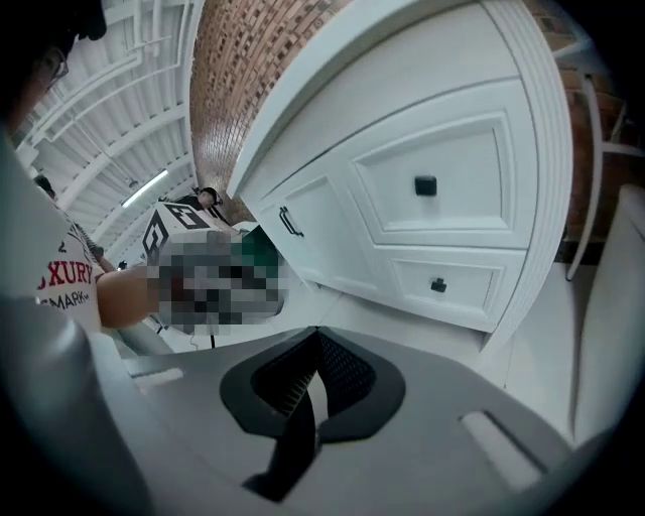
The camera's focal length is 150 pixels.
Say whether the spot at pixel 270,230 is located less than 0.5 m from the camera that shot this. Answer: no
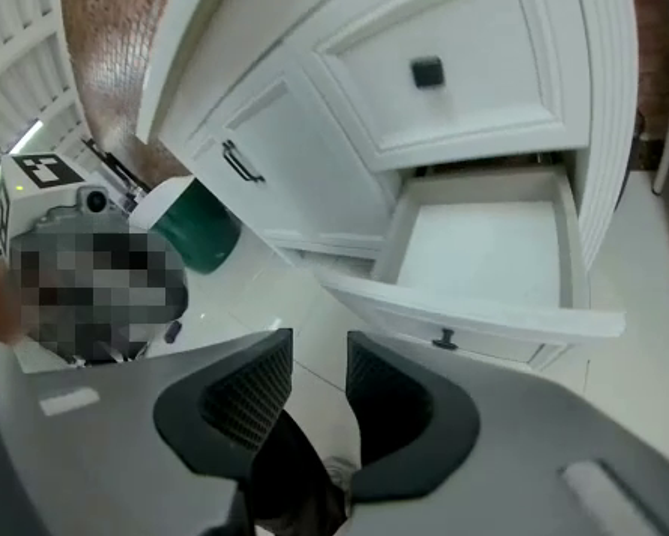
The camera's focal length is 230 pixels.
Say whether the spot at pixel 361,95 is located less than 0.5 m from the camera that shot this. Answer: yes
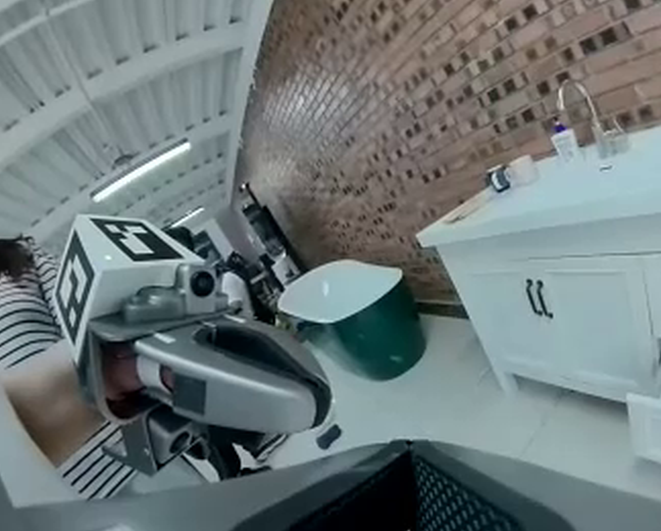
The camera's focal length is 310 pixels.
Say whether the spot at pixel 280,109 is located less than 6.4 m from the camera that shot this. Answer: yes
